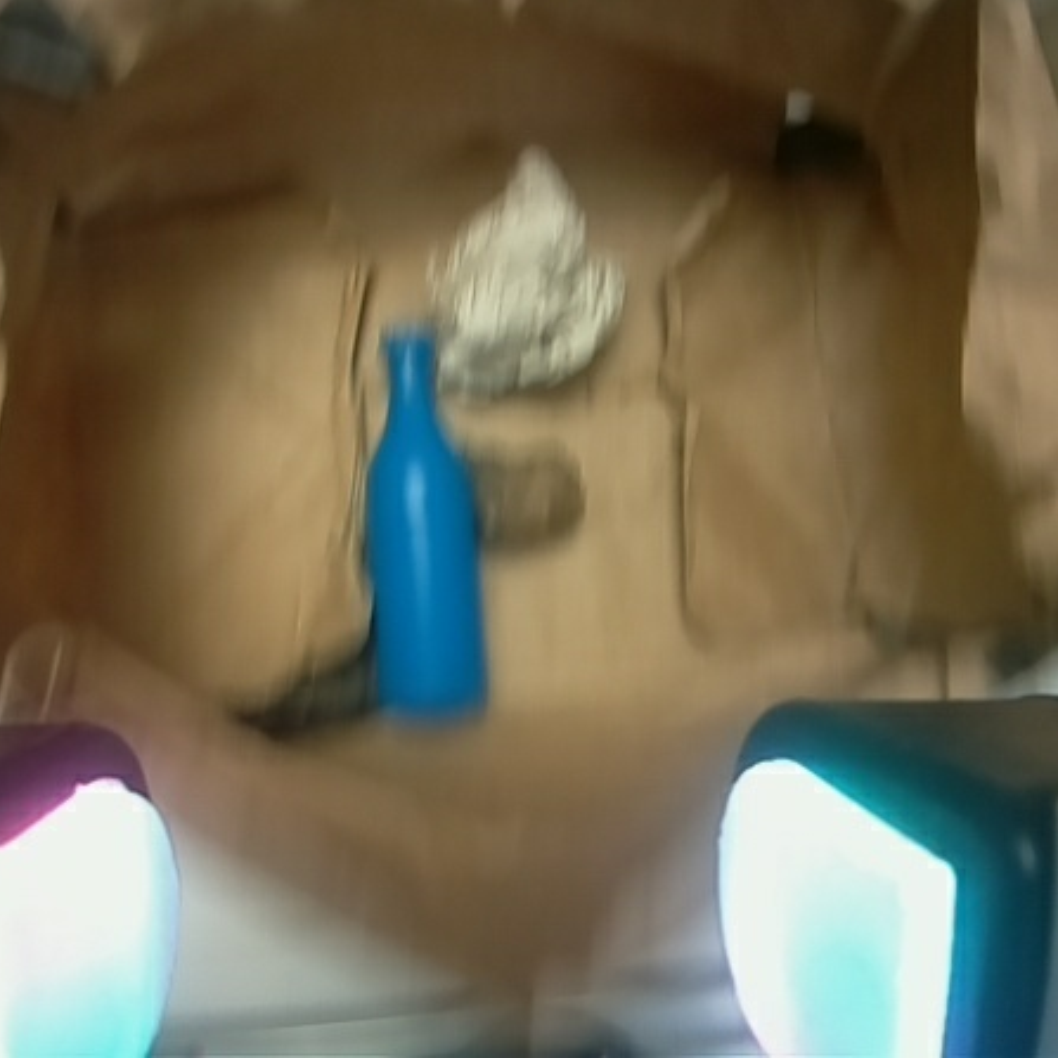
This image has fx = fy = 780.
Distance (the brown rock at (526, 498), the blue bottle at (424, 557)) ... 3.3cm
the blue bottle at (424, 557) overall length ... 11.1cm
the brown rock at (526, 498) z-depth ... 22.0cm
measured depth of the blue bottle at (424, 557) ... 21.8cm
width (the blue bottle at (424, 557)) ... 3.1cm
